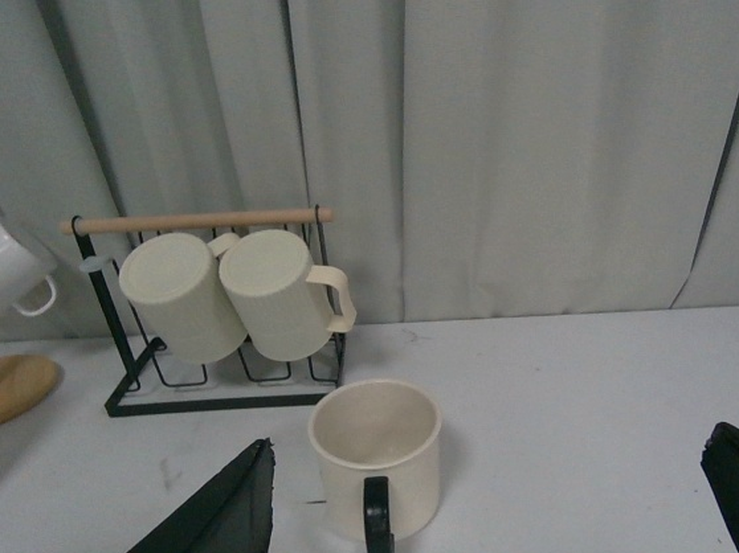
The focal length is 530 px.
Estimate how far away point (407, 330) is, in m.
0.637
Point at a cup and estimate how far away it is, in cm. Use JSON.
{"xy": [375, 429], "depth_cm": 43.3}
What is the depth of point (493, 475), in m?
0.435
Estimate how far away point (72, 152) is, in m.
0.490
